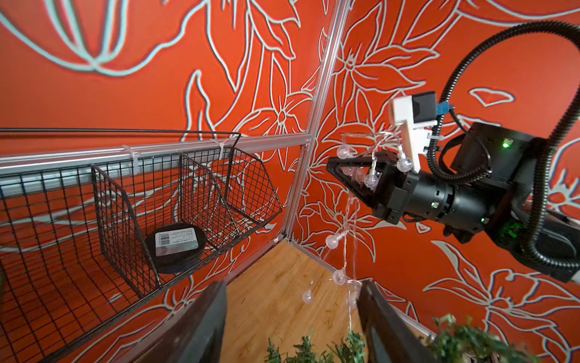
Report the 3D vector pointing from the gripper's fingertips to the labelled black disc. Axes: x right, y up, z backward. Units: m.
(-0.161, -0.061, -0.183)

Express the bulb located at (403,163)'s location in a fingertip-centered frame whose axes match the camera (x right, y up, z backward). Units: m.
(0.138, 0.065, -0.160)

